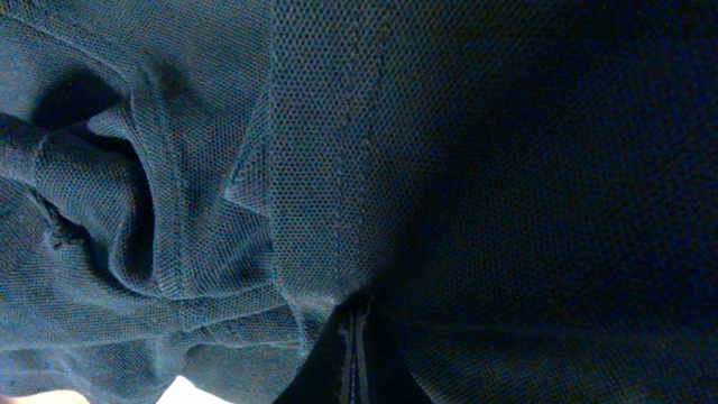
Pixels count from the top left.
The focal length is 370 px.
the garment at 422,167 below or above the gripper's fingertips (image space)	above
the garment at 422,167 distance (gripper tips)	5cm
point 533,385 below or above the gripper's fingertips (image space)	below
